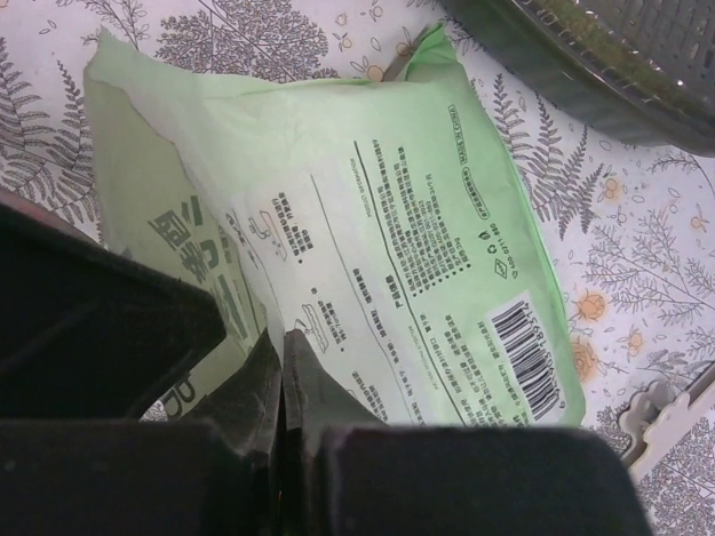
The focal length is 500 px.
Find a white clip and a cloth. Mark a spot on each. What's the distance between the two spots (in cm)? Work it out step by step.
White clip: at (658, 420), depth ≈ 33.5 cm
Cloth: at (651, 212), depth ≈ 34.1 cm
Offset in the image plane ≈ 14.4 cm
Depth offset = 34.1 − 33.5 = 0.6 cm
Straight-line distance = √(offset in the image plane² + depth offset²) = √(14.4² + 0.6²) = 14.4 cm
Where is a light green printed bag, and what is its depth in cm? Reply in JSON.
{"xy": [351, 172], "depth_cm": 19.3}
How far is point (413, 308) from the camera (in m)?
0.209
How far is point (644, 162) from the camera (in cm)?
33.8
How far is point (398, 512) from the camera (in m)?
0.030
